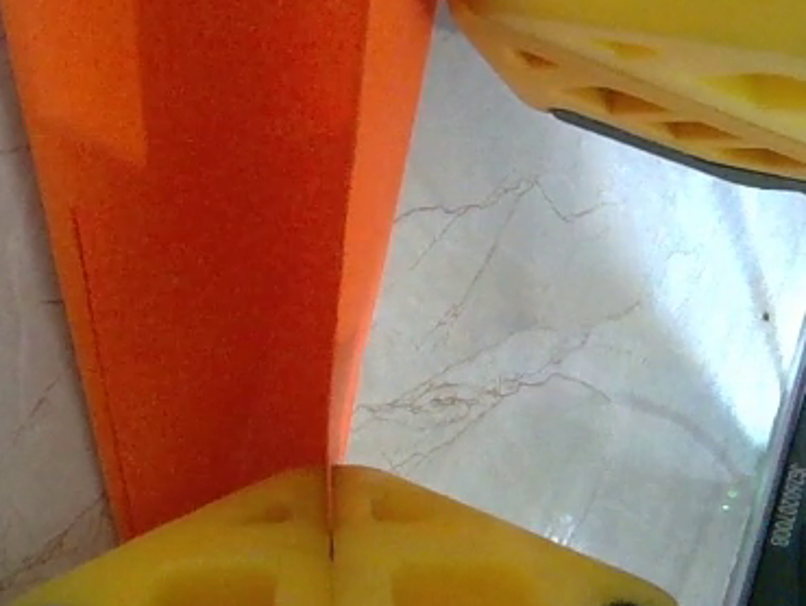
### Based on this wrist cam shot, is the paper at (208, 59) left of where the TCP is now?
Yep

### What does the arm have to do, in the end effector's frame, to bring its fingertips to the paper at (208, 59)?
Left 1.1 cm, then up 4.9 cm, then forward 0.9 cm

